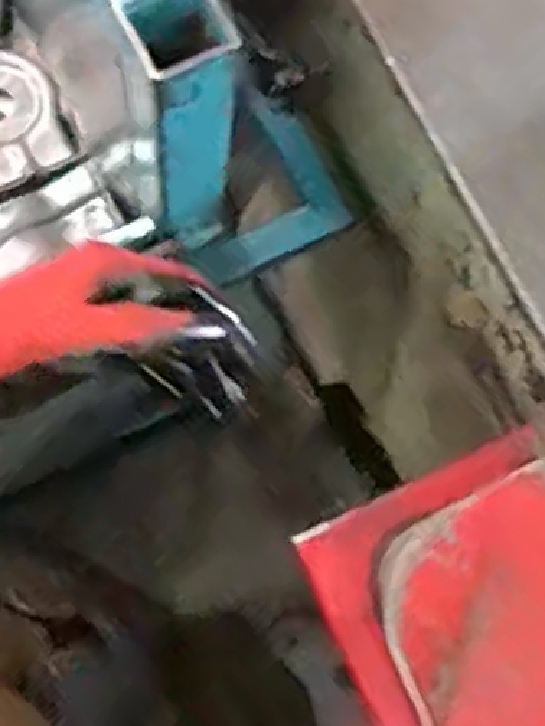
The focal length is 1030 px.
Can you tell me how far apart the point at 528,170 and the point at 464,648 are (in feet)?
0.808

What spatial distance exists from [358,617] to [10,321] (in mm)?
281

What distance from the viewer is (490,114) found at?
56.5cm

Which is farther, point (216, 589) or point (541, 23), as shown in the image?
point (216, 589)

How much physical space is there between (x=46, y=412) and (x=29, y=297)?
0.861 m

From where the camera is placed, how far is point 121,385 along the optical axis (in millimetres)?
1274

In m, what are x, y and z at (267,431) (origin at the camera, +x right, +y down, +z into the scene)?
(-0.009, 0.085, 1.339)

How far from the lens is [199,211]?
58.4 cm

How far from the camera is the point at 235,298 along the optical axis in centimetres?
125.9

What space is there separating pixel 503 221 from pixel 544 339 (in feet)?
0.215

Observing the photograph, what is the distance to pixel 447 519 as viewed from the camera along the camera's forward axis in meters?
0.517

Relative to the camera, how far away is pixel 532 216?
558mm

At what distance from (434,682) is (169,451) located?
2.791 feet

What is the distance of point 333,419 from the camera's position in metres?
1.331

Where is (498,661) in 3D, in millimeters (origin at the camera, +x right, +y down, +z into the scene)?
(105, 139, 516)

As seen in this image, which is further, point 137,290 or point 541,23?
point 541,23

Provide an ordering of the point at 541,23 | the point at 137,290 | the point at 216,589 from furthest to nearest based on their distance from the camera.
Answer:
the point at 216,589 → the point at 541,23 → the point at 137,290

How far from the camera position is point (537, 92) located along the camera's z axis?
56.0 centimetres

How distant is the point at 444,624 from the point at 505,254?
0.189 m

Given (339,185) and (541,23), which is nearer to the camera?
(541,23)

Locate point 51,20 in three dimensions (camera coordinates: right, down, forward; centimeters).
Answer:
(-16.4, -25.5, 73.1)

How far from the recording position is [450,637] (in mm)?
513

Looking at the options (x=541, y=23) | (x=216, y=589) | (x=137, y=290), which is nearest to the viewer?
(x=137, y=290)
